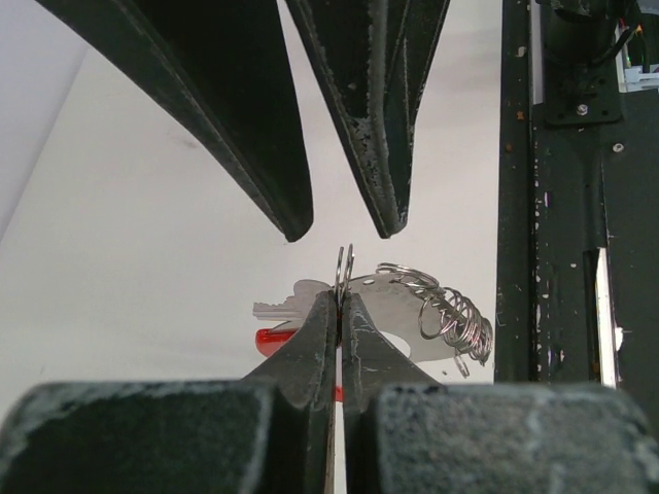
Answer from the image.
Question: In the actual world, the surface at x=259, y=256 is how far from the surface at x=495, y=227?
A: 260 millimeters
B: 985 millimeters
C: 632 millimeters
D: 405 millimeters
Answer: A: 260 millimeters

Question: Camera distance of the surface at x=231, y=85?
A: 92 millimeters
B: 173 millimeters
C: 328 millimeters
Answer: A: 92 millimeters

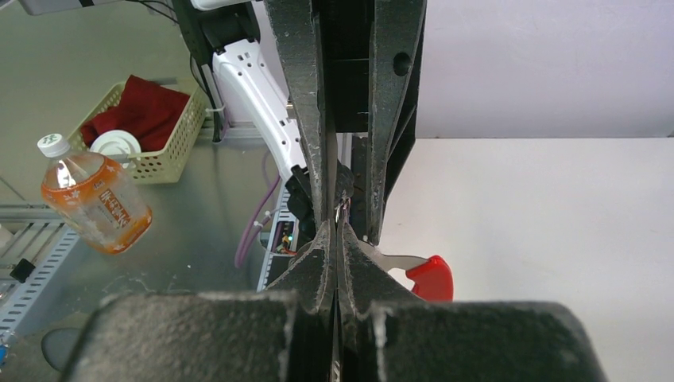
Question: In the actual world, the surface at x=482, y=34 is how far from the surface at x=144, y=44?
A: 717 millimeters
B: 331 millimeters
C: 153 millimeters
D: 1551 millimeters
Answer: A: 717 millimeters

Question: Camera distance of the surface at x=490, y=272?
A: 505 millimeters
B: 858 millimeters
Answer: A: 505 millimeters

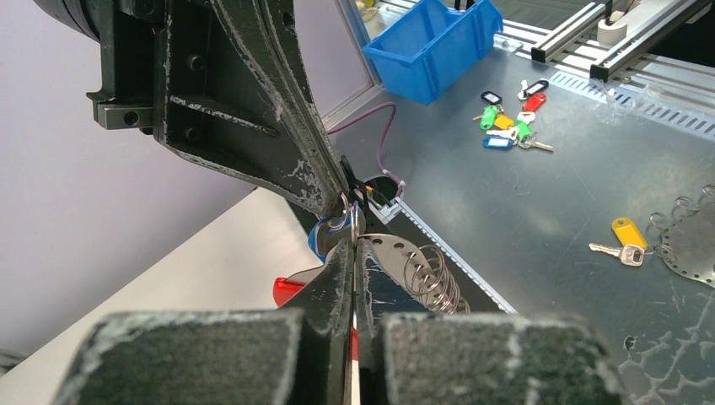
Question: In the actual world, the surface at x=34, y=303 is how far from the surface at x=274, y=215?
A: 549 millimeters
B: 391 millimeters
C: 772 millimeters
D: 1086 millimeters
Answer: A: 549 millimeters

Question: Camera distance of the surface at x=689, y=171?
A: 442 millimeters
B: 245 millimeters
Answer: A: 442 millimeters

